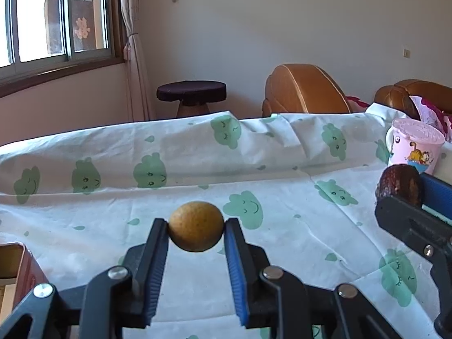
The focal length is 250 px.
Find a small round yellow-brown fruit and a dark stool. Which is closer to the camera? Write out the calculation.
Small round yellow-brown fruit: at (197, 223), depth ≈ 11.0 cm
Dark stool: at (194, 94), depth ≈ 191.3 cm
Comparison: 11.0 < 191.3
Closer: small round yellow-brown fruit
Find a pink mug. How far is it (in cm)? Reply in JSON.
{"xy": [405, 135], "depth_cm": 26.2}
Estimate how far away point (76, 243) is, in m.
0.224
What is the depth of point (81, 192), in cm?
30.6
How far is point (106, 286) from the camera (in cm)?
6.9
